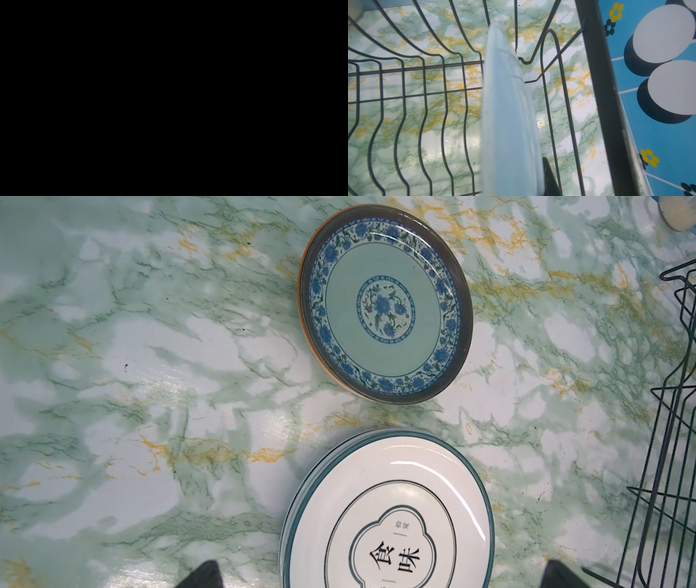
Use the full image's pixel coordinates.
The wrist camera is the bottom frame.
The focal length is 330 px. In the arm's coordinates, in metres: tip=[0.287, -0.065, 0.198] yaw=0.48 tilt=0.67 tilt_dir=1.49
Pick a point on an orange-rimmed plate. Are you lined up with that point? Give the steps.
Orange-rimmed plate: at (307, 276)
Where the gripper would land if it went straight down: (285, 477)
Gap right in the image: about 0.005 m
Gap up in the image: about 0.140 m
Image right, in the arm's axes = (cos(yaw), sin(yaw)) = (cos(0.48), sin(0.48)) = (0.887, 0.462)
Image up, in the arm's axes = (-sin(yaw), cos(yaw)) = (-0.462, 0.887)
Move = gap right * image right + gap up * image up = 0.005 * (0.887, 0.462) + 0.140 * (-0.462, 0.887) = (-0.060, 0.126) m
Target = tip + move = (0.287, -0.065) + (-0.060, 0.126) = (0.227, 0.061) m
Distance to move = sqrt((-0.060)^2 + 0.126^2) = 0.140 m
Lined up (within 0.02 m)? 0.140 >= 0.02, so no
